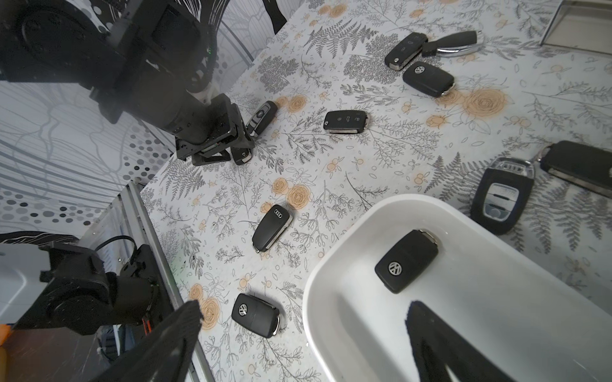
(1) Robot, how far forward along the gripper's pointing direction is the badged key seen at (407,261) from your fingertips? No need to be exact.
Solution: About 10 centimetres
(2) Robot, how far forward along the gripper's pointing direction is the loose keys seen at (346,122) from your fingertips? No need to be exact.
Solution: About 27 centimetres
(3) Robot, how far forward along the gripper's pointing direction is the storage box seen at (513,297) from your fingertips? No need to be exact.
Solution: About 7 centimetres
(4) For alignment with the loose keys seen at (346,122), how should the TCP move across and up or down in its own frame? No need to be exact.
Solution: Right: 6 centimetres, up: 3 centimetres
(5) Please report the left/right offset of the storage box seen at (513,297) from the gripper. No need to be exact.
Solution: Right: 18 centimetres
